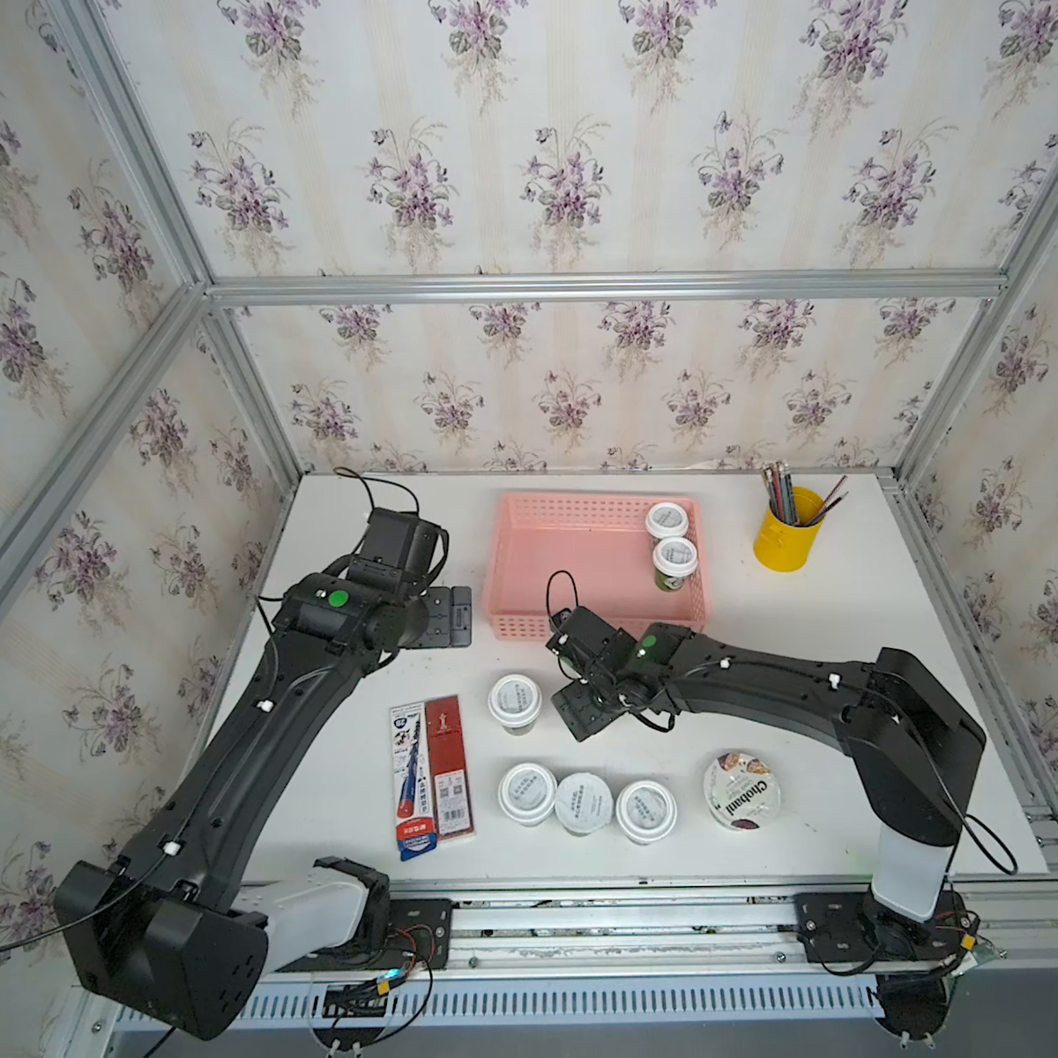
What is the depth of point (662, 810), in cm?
77.1
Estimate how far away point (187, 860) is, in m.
0.391
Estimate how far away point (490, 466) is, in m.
1.257
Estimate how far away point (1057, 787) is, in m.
0.909
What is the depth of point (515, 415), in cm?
117.2
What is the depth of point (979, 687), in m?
0.976
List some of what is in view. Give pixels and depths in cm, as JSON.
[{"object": "yellow pencil cup", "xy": [777, 546], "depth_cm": 103.2}, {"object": "wide Chobani yogurt cup", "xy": [742, 791], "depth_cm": 80.8}, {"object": "red pencil box", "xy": [451, 788], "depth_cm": 84.3}, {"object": "pencils in cup", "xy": [781, 488], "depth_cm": 101.0}, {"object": "aluminium mounting rail", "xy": [637, 936], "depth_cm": 76.0}]
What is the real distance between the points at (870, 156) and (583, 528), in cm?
68.4
